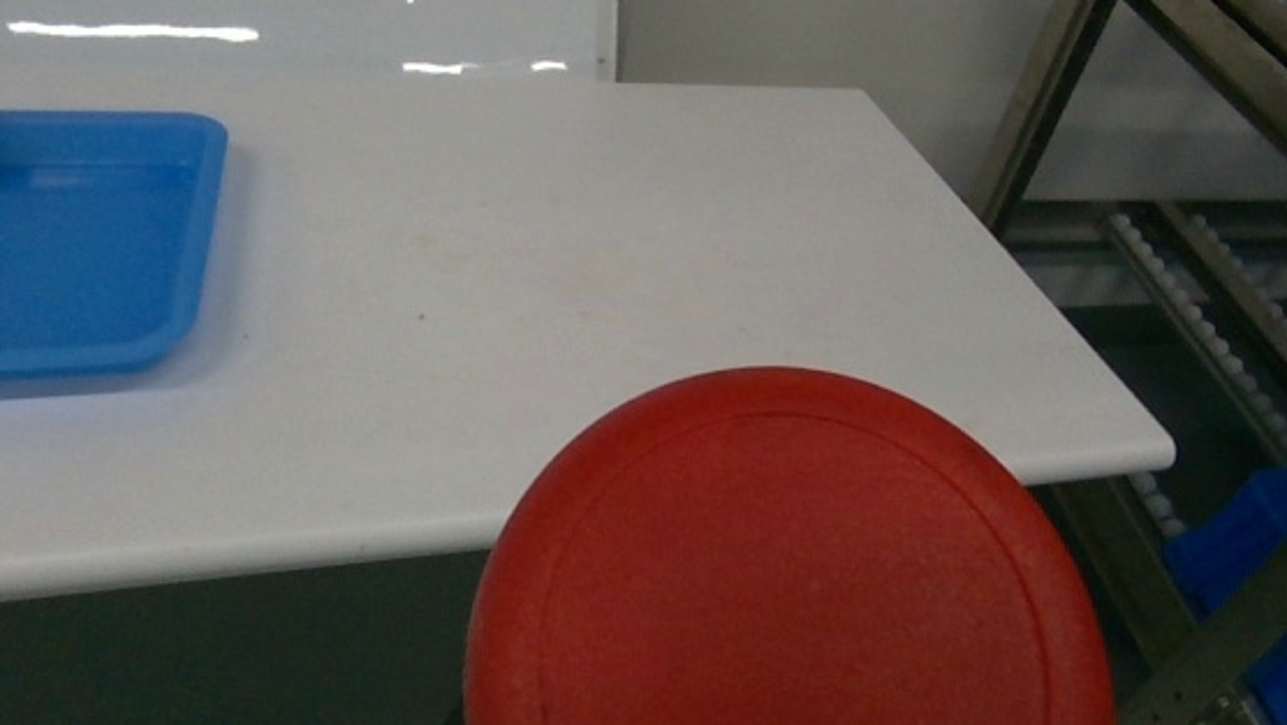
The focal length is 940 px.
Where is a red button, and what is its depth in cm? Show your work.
Pixel: (788, 619)
Edge pixels: (473, 614), (1093, 614)
Size in the image = 1093 − 473 = 620 px
Physical size ≈ 4.3 cm
Depth = focal length × physical size ÷ size in the image = 940 × 4.3 ÷ 620 = 6.5 cm
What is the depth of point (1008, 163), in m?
1.294
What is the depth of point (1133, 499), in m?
1.229
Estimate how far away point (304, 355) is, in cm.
53.4
